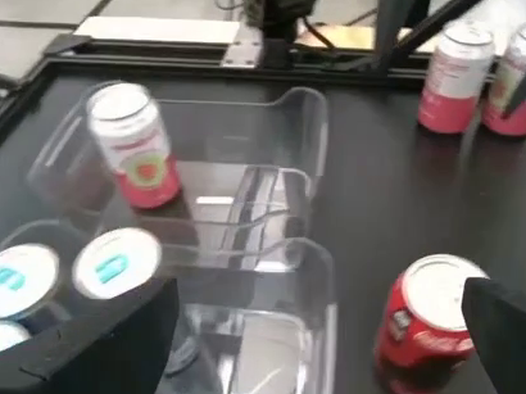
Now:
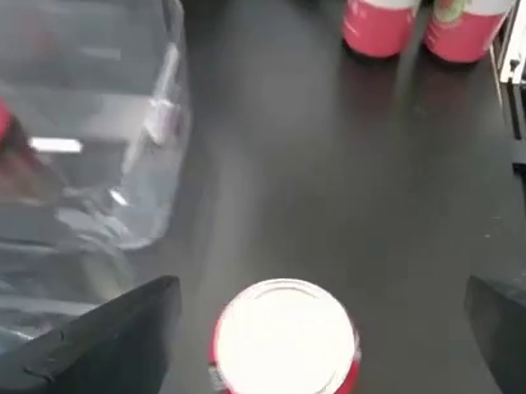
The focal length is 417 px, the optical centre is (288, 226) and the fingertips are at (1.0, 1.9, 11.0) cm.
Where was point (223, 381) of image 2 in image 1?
[413, 315]
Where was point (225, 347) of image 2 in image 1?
[413, 291]
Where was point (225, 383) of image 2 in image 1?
[414, 315]
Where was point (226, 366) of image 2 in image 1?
[414, 304]
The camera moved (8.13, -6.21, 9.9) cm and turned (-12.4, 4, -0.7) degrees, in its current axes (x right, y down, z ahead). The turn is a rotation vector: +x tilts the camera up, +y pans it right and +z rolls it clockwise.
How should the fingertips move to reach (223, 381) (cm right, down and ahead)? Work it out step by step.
Same point in image 1: (413, 315)
Lens distortion: small
Without the rotation = (413, 315) rotated by (12.4, -4, 0.7) degrees = (379, 224)
Parallax in y = 224 − 381 = -157 px
Pixels from centre = 224 − 226 = -2 px
Depth = (focal length × move down − pixels from centre × move ahead) / parallax = (417 × (-6.21) − (-2) × 9.9) / (-157) = (-2589.57 − (-19.8)) / (-157) = -2569.77 / (-157) = 16.4 cm
Right of the camera = (x − centre x) × depth / focal length = (223 − 288) × 16.4 / 417 = -2.6 cm
Down from the camera = (y − centre y) × depth / focal length = (381 − 226) × 16.4 / 417 = 6.1 cm
From the fingertips = (right, down, depth) − fingertips = (-2.6, 6.1, 16.4) − (1.0, 1.9, 11.0) = (-3.6, 4.2, 5.4) cm
Between the fingers? no
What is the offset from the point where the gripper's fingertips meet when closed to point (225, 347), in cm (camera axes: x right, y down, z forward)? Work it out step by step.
Same point in image 1: (413, 291)
Lens distortion: small
Without the rotation = (413, 291) rotated by (12.4, -4, 0.7) degrees = (380, 201)
Parallax in x = 380 − 225 = 155 px
Pixels from centre = 380 − 288 = 92 px
Depth = (focal length × move right − pixels from centre × move ahead) / parallax = (417 × 8.13 − 92 × 9.9) / 155 = (3390.21 − 910.8) / 155 = 2479.41 / 155 = 16.0 cm
Right of the camera = (x − centre x) × depth / focal length = (225 − 288) × 16.0 / 417 = -2.4 cm
Down from the camera = (y − centre y) × depth / focal length = (347 − 226) × 16.0 / 417 = 4.6 cm
From the fingertips = (right, down, depth) − fingertips = (-2.4, 4.6, 16.0) − (1.0, 1.9, 11.0) = (-3.4, 2.7, 5.0) cm
Between the fingers? no
